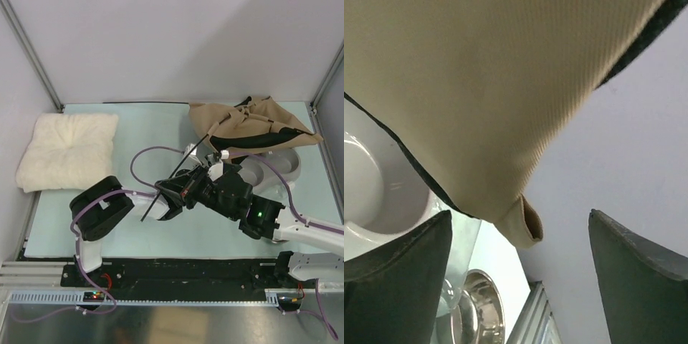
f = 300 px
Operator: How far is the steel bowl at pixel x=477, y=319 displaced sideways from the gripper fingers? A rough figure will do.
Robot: left 58 millimeters
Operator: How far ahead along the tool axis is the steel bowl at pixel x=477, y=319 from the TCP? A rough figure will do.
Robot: about 26 millimeters
